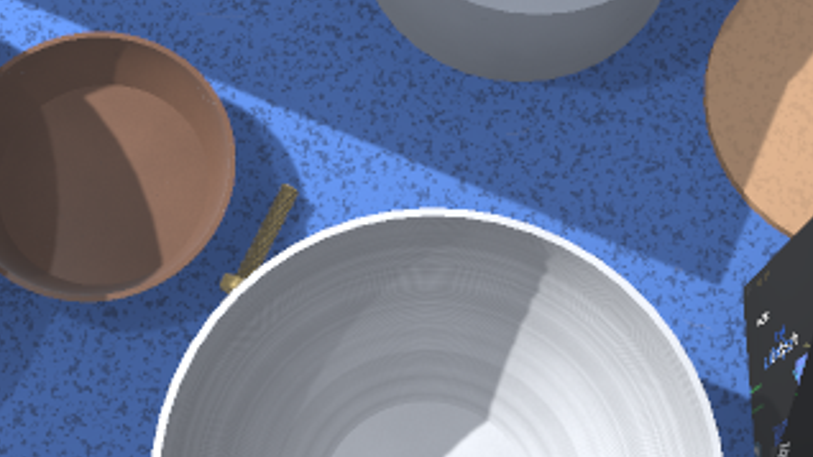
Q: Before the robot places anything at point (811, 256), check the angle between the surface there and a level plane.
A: About 90 deg
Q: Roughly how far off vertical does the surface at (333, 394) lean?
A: About 50 deg
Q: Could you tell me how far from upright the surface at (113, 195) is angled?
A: About 90 deg
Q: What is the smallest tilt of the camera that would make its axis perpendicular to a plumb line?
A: About 73 deg
